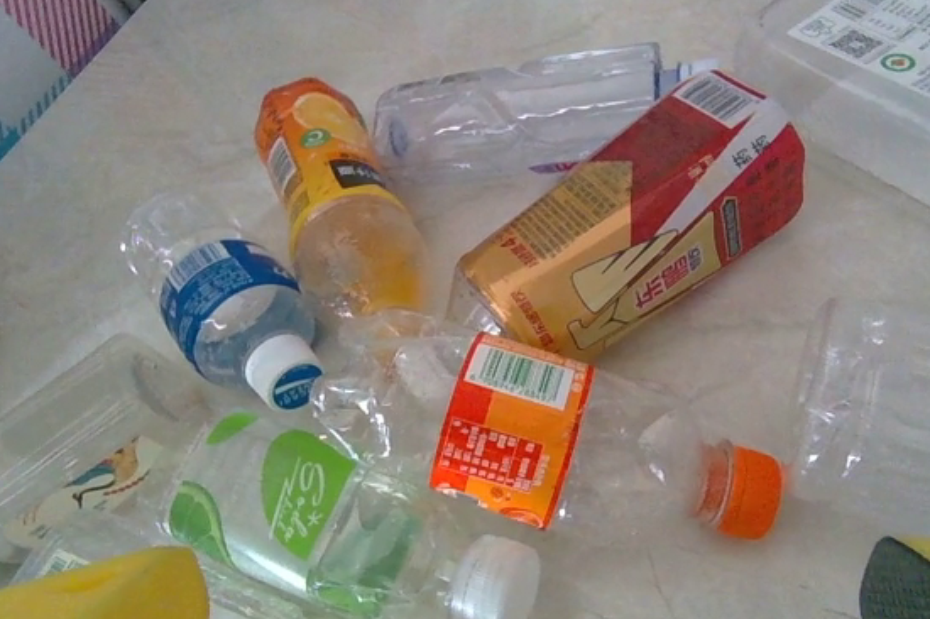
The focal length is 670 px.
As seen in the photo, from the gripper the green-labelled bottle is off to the left.
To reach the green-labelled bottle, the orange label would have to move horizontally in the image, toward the left.
